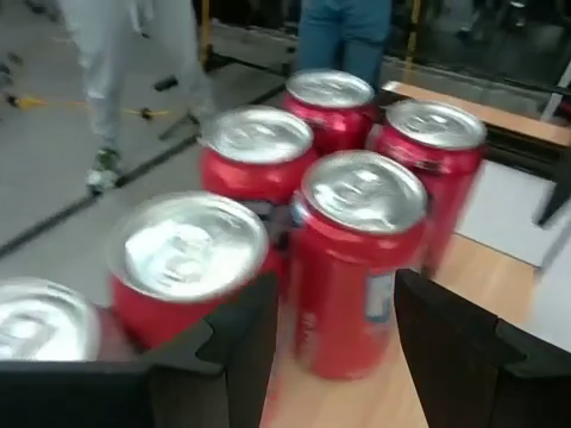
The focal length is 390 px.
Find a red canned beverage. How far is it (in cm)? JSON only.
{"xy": [190, 244], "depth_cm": 13.7}
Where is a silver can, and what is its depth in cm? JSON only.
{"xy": [26, 320], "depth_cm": 11.1}
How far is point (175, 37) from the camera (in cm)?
176.3
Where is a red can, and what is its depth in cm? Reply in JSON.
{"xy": [359, 202], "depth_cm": 16.1}
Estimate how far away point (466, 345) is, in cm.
6.7
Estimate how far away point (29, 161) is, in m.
1.920
